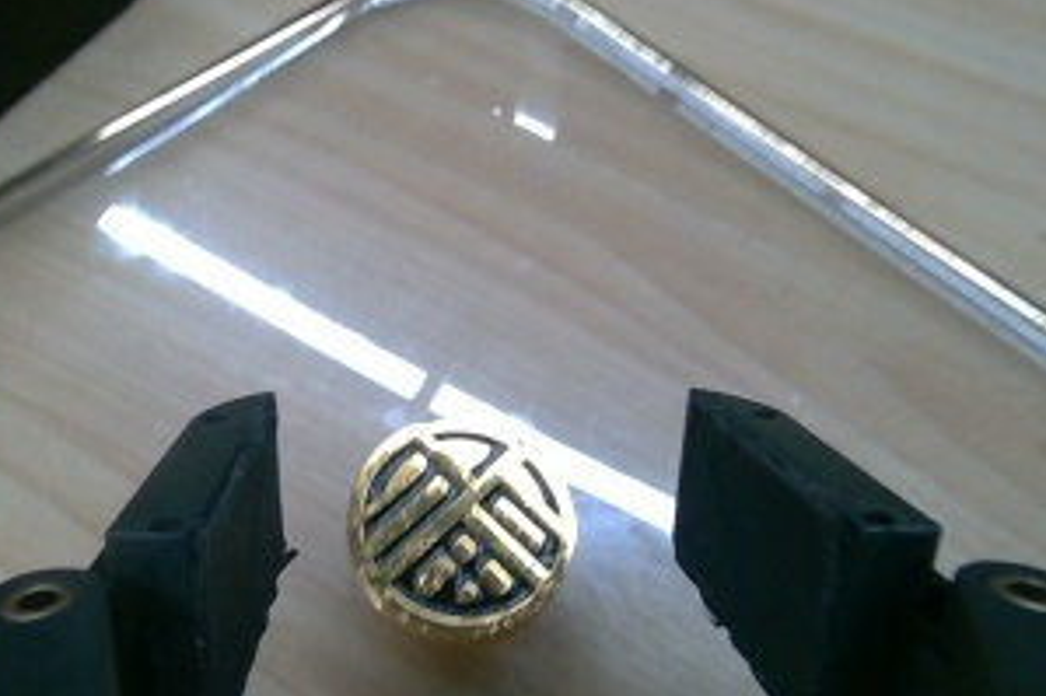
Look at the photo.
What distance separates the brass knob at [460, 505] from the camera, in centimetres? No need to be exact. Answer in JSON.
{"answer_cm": 13}
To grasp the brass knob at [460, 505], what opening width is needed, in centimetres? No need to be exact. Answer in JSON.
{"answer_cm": 4}
